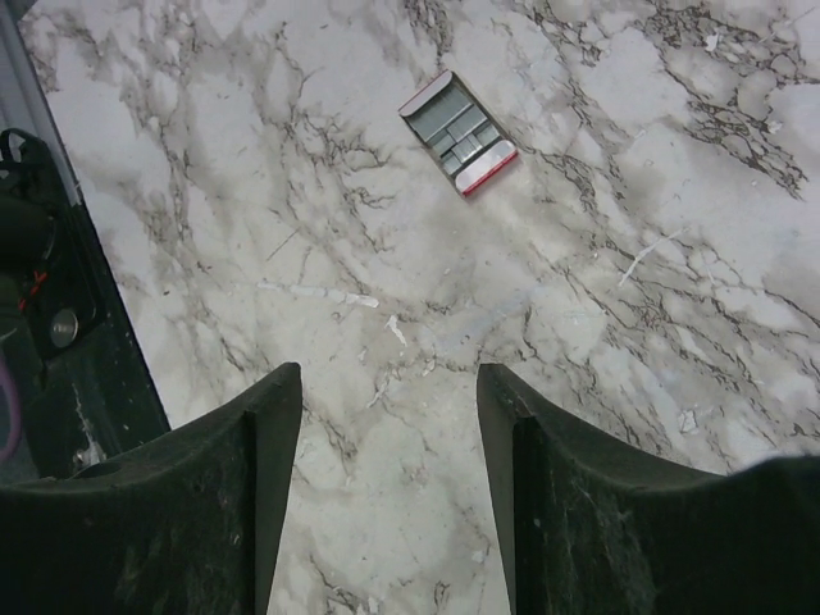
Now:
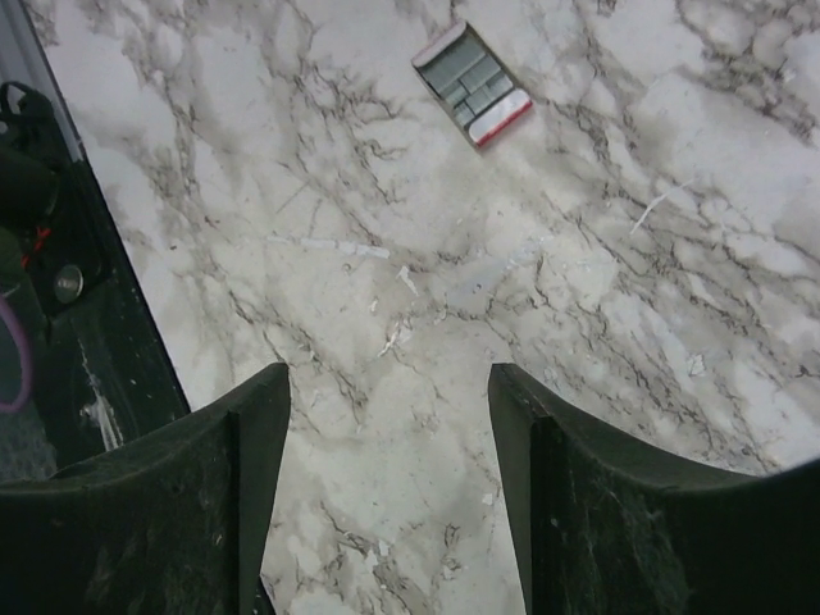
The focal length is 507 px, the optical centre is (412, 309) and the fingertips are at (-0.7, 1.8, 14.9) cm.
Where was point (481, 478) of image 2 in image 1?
[470, 534]
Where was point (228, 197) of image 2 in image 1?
[220, 243]
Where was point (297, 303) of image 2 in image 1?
[287, 350]
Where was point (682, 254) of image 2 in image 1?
[671, 306]
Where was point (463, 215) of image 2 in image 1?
[450, 265]
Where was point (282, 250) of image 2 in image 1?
[272, 297]
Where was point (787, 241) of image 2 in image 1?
[777, 295]
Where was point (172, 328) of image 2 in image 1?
[164, 374]
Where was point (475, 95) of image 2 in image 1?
[462, 144]
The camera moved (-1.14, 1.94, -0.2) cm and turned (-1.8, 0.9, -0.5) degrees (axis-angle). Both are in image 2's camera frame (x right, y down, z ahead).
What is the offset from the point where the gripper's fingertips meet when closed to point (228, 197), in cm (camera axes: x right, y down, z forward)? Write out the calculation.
Match in image 1: (220, 243)
Lens distortion: small
Without the rotation = (220, 243) rotated by (1.8, -0.9, 0.5) degrees = (211, 225)
Parallax in y = 225 - 197 = 28 px
Pixels from centre = 225 - 309 = -84 px
Depth = (focal length * move down - pixels from centre * move ahead) / parallax = (507 * 1.94 - (-84) * (-0.2)) / 28 = (983.58 - 16.8) / 28 = 966.78 / 28 = 34.5 cm
Right of the camera = (x - centre x) * depth / focal length = (228 - 412) * 34.5 / 507 = -12.5 cm
Down from the camera = (y - centre y) * depth / focal length = (197 - 309) * 34.5 / 507 = -7.6 cm
Offset = (right, down, depth) - fingertips = (-12.5, -7.6, 34.5) - (-0.7, 1.8, 14.9) = (-11.8, -9.4, 19.6) cm
Is that point where the fingertips would close? no
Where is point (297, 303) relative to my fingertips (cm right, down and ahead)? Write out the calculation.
Match in image 1: (287, 350)
Lens distortion: small
Without the rotation = (287, 350) rotated by (1.8, -0.9, 0.5) degrees = (278, 333)
Parallax in y = 333 - 303 = 30 px
Pixels from centre = 333 - 309 = 24 px
Depth = (focal length * move down - pixels from centre * move ahead) / parallax = (507 * 1.94 - 24 * (-0.2)) / 30 = (983.58 - (-4.8)) / 30 = 988.38 / 30 = 32.9 cm
Right of the camera = (x - centre x) * depth / focal length = (297 - 412) * 32.9 / 507 = -7.5 cm
Down from the camera = (y - centre y) * depth / focal length = (303 - 309) * 32.9 / 507 = -0.4 cm
Offset = (right, down, depth) - fingertips = (-7.5, -0.4, 32.9) - (-0.7, 1.8, 14.9) = (-6.8, -2.2, 18.0) cm
Is that point where the fingertips would close? no
